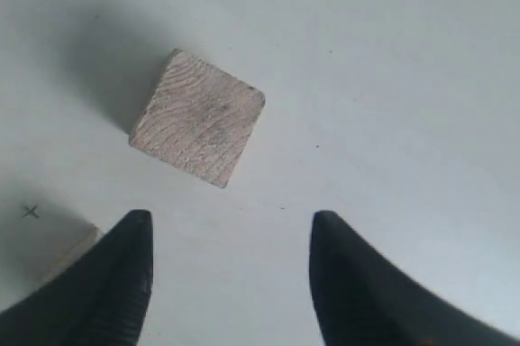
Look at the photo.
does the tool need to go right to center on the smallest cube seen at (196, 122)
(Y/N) N
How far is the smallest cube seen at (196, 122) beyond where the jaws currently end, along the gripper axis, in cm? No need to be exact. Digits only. 9
